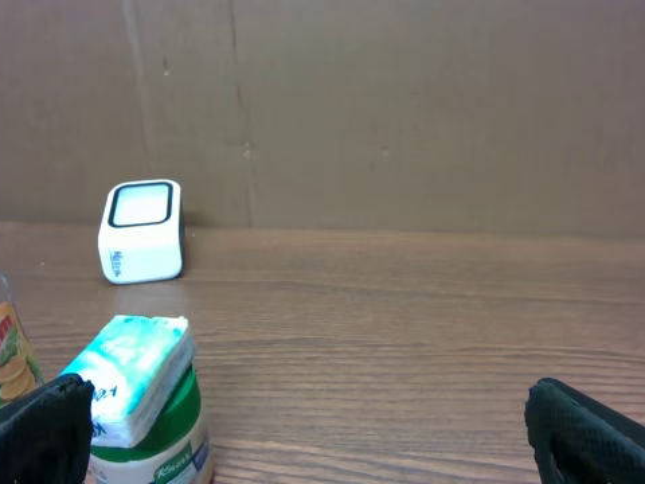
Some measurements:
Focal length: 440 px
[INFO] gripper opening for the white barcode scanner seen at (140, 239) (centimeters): 9.3
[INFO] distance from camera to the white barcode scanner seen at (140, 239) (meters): 0.491
